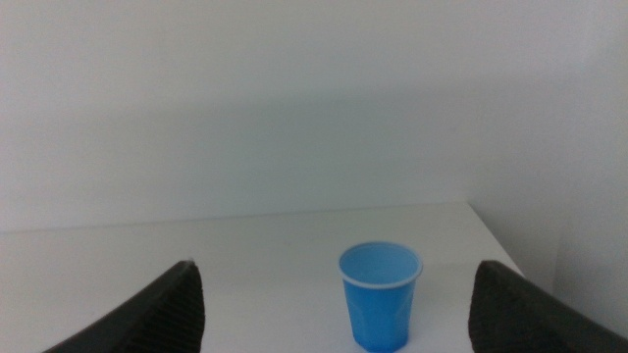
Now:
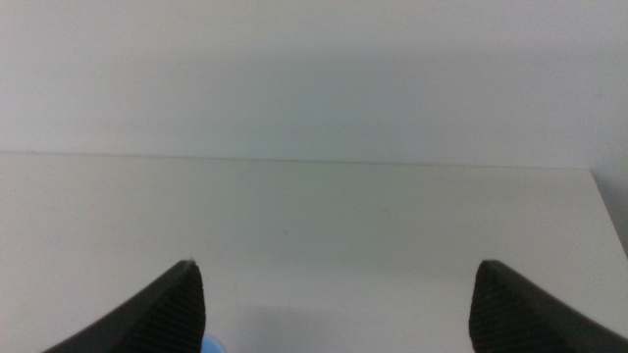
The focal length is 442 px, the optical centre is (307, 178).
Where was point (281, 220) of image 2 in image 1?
[178, 260]
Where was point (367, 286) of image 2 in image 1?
[263, 297]
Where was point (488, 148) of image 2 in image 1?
[373, 187]
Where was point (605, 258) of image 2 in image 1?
[483, 254]
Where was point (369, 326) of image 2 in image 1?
[263, 326]
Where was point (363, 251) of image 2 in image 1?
[261, 273]
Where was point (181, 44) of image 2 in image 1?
[85, 101]
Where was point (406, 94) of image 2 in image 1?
[295, 139]
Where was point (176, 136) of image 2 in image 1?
[74, 200]
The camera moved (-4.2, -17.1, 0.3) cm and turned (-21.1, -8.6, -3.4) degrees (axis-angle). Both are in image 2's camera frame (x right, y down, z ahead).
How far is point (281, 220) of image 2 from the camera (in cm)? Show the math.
In image 1: (178, 260)
Lens distortion: small
With the camera's turn undone = (178, 260) rotated by (21.1, 8.6, 3.4) degrees = (248, 89)
Disparity in y = 89 - 220 = -131 px
Pixels from centre = 89 - 178 = -89 px
Depth = (focal length * move down - pixels from centre * move ahead) / disparity = (442 * (-17.1) - (-89) * 0.3) / (-131) = (-7558.2 - (-26.7)) / (-131) = -7531.5 / (-131) = 57.5 cm
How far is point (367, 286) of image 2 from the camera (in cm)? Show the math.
In image 1: (263, 297)
Lens distortion: small
With the camera's turn undone = (263, 297) rotated by (21.1, 8.6, 3.4) degrees = (329, 130)
Disparity in y = 130 - 286 = -156 px
Pixels from centre = 130 - 178 = -48 px
Depth = (focal length * move down - pixels from centre * move ahead) / disparity = (442 * (-17.1) - (-48) * 0.3) / (-156) = (-7558.2 - (-14.4)) / (-156) = -7543.8 / (-156) = 48.4 cm
